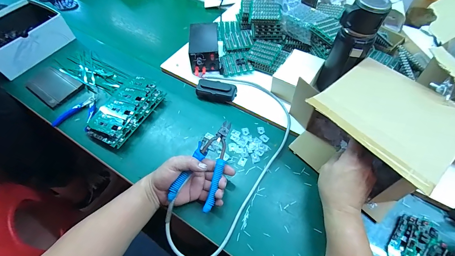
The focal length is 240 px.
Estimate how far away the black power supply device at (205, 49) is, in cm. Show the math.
Edges: (200, 23), (203, 74)
True span ≈ 14.8 cm
Span in pixels = √((203 - 200)² + (74 - 23)²) = 51 px
Depth = focal length · true span / span in pixels = 240 · 14.8 / 51 = 69.6 cm
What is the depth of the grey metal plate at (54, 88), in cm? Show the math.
Edges: (37, 72), (68, 98)
True span ≈ 11.8 cm
Span in pixels = √((68 - 37)² + (98 - 72)²) = 40 px
Depth = focal length · true span / span in pixels = 240 · 11.8 / 40 = 70.8 cm
